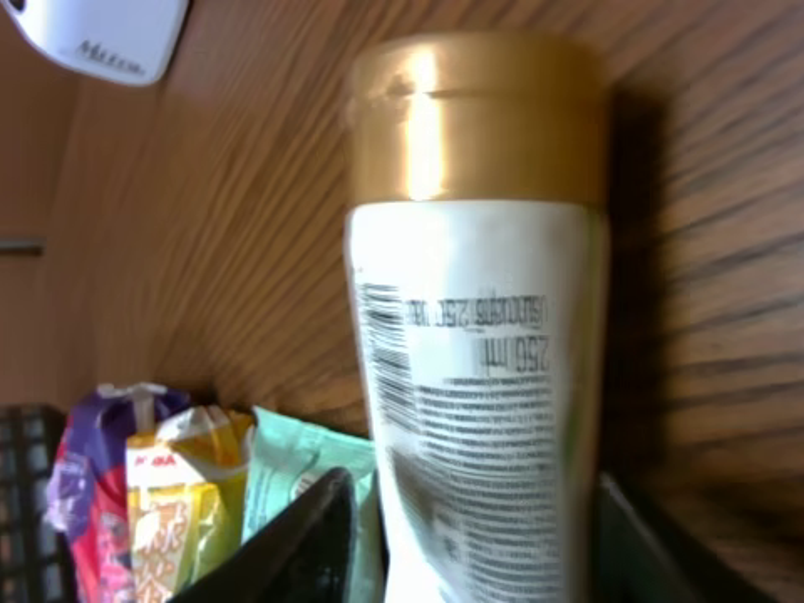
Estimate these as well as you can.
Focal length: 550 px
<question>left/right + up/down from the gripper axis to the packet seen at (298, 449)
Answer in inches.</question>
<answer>2.4 to the left, 2.3 down</answer>
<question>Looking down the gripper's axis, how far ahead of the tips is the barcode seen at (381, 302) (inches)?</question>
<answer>0.3</answer>
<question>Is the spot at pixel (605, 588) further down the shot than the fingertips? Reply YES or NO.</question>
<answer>YES.</answer>
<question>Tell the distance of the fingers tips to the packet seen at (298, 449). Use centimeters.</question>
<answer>11.9</answer>
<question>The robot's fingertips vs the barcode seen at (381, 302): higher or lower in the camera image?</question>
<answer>Lower.</answer>
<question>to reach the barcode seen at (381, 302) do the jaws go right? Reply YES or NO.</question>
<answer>NO.</answer>
